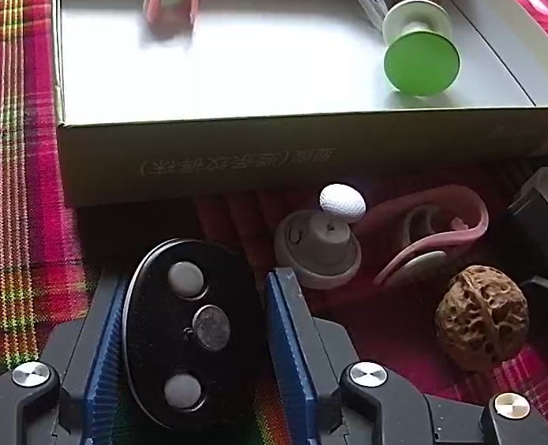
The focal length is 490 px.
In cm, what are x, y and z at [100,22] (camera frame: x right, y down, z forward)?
(-7.0, -8.2, 17.9)

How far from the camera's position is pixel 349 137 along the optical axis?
14.3cm

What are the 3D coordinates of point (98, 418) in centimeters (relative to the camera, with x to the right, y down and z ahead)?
(-2.9, 3.6, 7.7)

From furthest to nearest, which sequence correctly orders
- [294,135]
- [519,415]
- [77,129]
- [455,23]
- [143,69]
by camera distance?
[455,23], [143,69], [294,135], [77,129], [519,415]

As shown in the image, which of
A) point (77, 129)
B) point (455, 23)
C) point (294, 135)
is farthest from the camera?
point (455, 23)

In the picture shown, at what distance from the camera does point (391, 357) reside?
0.140 meters

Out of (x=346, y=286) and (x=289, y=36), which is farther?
(x=289, y=36)

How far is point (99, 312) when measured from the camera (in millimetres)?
97

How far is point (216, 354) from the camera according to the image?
11.2cm

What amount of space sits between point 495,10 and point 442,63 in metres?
0.100

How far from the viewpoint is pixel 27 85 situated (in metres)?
0.155

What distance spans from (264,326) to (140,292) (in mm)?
32

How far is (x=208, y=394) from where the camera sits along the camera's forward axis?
109mm

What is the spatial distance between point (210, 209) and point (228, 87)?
0.055 meters

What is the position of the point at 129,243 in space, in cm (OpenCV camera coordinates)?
(-4.2, 0.7, 13.6)

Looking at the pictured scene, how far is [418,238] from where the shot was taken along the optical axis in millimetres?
149

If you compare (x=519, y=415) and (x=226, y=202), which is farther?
(x=226, y=202)

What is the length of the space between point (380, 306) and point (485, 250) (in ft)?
0.158

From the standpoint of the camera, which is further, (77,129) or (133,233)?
(133,233)

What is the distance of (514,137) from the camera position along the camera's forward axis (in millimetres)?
184

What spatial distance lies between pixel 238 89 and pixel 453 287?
4.14 inches

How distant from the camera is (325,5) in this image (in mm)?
228

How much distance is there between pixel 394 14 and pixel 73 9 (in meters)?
0.143
